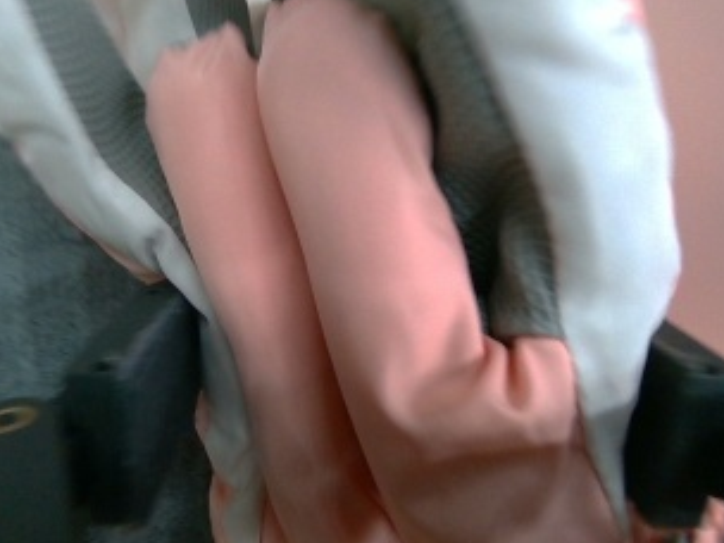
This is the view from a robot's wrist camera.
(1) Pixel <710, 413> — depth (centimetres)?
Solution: Roughly 6.9 cm.
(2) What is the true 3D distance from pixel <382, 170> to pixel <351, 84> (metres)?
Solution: Roughly 0.011 m.
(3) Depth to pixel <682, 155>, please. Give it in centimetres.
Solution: Roughly 28.4 cm.
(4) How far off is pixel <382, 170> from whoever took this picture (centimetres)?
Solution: Roughly 6.4 cm.
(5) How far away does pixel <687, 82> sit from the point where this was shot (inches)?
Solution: Roughly 12.0 in.
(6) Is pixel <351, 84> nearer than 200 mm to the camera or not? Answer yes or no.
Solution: Yes.
